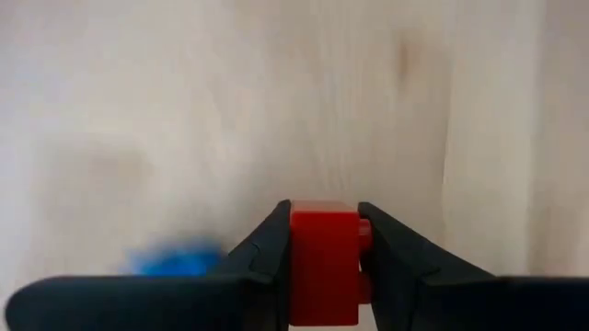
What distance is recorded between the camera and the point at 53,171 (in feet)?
0.456

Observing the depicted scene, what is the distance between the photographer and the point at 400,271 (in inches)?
2.63

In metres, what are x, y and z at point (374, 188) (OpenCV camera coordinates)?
(0.039, 0.010, 0.152)

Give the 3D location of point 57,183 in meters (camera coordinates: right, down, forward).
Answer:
(-0.113, 0.007, 0.139)

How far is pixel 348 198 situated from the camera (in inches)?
5.93

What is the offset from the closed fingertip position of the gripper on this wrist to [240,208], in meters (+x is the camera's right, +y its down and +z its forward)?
(-0.038, 0.001, 0.036)

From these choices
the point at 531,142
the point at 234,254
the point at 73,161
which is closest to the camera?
the point at 234,254

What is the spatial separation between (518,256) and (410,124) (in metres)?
0.091

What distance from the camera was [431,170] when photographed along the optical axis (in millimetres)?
156

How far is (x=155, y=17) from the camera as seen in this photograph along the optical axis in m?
0.149

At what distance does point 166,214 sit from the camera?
142 millimetres

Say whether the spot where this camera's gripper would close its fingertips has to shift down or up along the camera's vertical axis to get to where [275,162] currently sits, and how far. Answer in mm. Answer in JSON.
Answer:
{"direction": "up", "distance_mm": 22}

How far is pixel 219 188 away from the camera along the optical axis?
145mm

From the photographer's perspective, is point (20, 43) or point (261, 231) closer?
point (261, 231)

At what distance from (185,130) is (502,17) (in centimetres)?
18.6

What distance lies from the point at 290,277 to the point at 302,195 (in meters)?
0.073

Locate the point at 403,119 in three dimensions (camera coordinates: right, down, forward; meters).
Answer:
(0.056, -0.026, 0.157)

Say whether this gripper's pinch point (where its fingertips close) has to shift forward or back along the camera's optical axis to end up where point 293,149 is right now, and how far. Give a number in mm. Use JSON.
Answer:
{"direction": "forward", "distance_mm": 41}

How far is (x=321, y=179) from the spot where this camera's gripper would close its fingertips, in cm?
4.3

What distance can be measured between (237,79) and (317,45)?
4.5cm

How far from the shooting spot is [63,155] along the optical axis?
14.0 centimetres

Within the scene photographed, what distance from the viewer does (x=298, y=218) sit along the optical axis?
3.14 inches

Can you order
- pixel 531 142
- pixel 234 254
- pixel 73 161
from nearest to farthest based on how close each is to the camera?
1. pixel 234 254
2. pixel 73 161
3. pixel 531 142

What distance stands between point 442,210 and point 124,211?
158 millimetres

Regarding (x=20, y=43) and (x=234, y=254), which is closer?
(x=234, y=254)

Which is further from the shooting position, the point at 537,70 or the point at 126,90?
the point at 537,70

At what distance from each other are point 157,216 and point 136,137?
0.040 m
